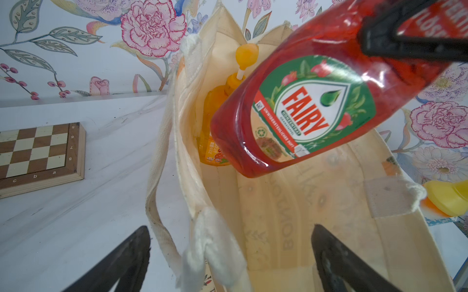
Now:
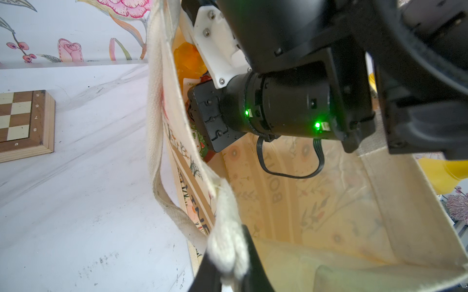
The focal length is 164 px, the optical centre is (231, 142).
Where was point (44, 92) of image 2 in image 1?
[78, 124]
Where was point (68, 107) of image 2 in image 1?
[97, 136]
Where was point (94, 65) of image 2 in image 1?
[119, 98]
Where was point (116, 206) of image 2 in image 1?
hidden
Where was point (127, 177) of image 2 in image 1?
hidden
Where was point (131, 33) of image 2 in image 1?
[153, 70]
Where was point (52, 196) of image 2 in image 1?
[81, 221]
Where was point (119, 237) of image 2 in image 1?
hidden
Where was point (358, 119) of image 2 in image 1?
moved
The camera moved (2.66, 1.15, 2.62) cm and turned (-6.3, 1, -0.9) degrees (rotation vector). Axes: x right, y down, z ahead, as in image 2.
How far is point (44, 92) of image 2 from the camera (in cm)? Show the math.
Match in image 1: (78, 124)
Lens distortion: small
With the camera's turn undone = (78, 124) rotated by (6.3, -1, 0.9) degrees = (70, 102)
Shift in x = 70 − 44 = 26 px
Pixels from centre = 70 − 231 = -161 px
Depth = (focal length × move right − pixels from centre × move ahead) ÷ shift = (164 × 2.66 − (-161) × 2.62) ÷ 26 = (436.24 − (-421.82)) ÷ 26 = 858.06 ÷ 26 = 33.0 cm
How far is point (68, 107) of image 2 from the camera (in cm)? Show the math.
Match in image 1: (97, 136)
Lens distortion: small
With the camera's turn undone = (97, 136) rotated by (6.3, -1, 0.9) degrees = (91, 115)
Shift in x = 91 − 68 = 23 px
Pixels from centre = 91 − 231 = -140 px
Depth = (focal length × move right − pixels from centre × move ahead) ÷ shift = (164 × 2.66 − (-140) × 2.62) ÷ 23 = (436.24 − (-366.8)) ÷ 23 = 803.04 ÷ 23 = 34.9 cm
